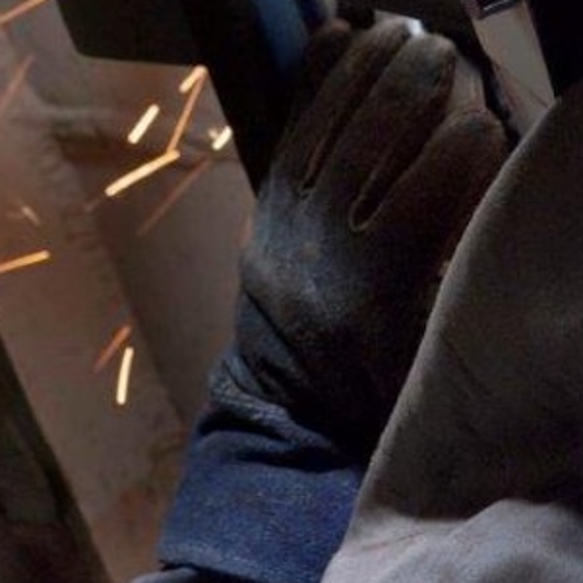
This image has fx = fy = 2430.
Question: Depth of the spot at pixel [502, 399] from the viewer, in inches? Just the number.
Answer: 33.3

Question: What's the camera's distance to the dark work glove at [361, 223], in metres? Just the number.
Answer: 1.066

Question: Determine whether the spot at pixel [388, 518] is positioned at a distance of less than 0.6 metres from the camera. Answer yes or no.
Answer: no

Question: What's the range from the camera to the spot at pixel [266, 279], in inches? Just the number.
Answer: 42.7

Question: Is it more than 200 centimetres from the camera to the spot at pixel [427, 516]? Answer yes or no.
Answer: no

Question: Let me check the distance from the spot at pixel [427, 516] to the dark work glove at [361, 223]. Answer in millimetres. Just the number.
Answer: 224

